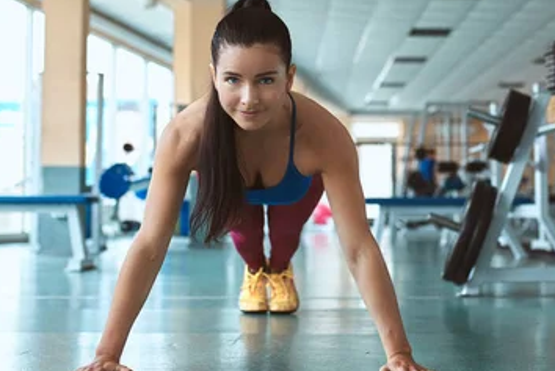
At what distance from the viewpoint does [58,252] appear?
229 inches

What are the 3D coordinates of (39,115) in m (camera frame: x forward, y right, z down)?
(5.94, -1.70, -0.51)

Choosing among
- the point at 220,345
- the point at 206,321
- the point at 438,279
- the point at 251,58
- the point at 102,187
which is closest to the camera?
the point at 251,58

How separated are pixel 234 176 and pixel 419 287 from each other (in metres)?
1.87

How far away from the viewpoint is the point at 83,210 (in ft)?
15.2

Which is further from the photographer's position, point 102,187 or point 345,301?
point 102,187

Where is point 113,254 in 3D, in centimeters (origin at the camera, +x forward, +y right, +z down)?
(561, -110, 46)

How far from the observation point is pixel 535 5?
8.45m

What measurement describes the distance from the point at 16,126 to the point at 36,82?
2070 millimetres

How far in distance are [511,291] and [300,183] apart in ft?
5.15

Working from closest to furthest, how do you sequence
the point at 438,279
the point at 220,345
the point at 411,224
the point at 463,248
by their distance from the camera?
the point at 220,345, the point at 463,248, the point at 438,279, the point at 411,224

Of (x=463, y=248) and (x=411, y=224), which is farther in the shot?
(x=411, y=224)

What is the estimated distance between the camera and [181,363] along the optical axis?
174 cm

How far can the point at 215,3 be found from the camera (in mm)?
7153

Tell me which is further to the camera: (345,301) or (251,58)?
(345,301)

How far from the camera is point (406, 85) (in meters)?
14.5

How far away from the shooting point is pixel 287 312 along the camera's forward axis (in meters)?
2.49

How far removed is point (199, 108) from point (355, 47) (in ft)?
31.8

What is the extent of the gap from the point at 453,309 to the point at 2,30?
6.17m

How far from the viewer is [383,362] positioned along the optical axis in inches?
68.0

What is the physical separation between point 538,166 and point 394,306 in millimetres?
2600

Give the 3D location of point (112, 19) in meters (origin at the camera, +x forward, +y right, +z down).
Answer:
(9.54, -1.93, -1.94)

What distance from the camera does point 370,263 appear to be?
151 centimetres
